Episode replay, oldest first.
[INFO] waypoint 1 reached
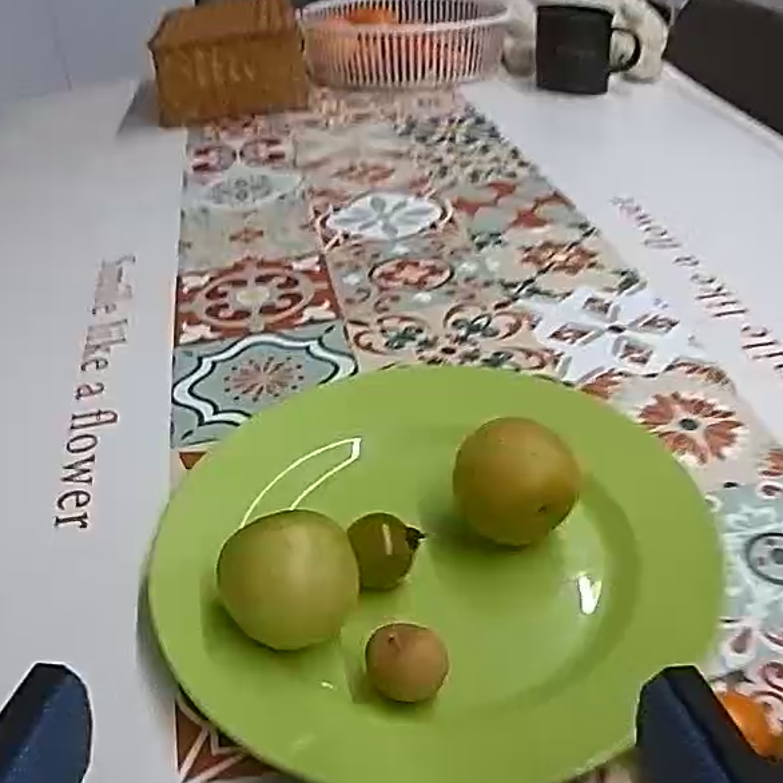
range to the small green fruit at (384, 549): 29.7 centimetres
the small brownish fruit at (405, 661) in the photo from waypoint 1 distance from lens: 25.7 centimetres
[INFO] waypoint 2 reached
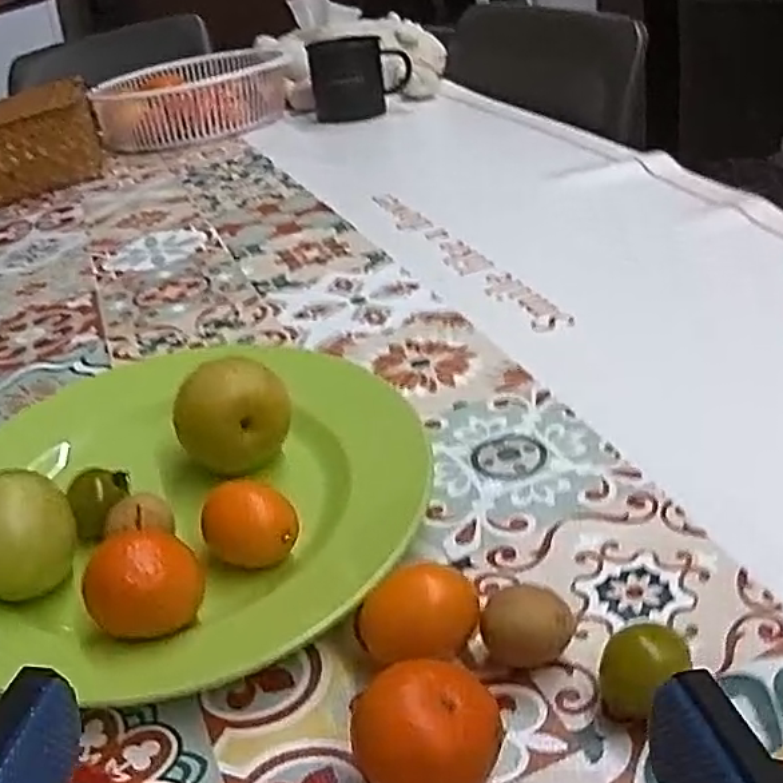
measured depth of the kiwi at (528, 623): 23.8 centimetres
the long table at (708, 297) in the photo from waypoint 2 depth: 44.3 centimetres
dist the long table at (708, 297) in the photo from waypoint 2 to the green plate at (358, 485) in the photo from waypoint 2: 26.0 centimetres
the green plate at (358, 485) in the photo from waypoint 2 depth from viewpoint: 31.7 centimetres
